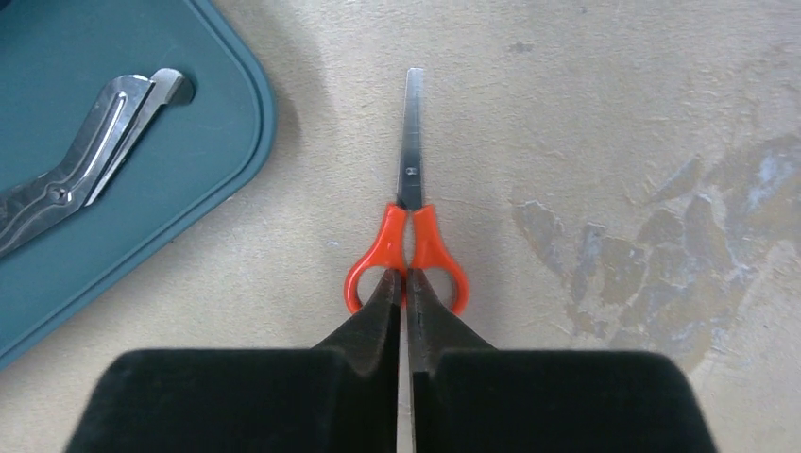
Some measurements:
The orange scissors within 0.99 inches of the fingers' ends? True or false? true
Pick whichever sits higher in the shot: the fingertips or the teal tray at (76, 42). the teal tray at (76, 42)
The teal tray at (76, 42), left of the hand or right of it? left
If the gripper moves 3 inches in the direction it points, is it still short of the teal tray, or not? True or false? false
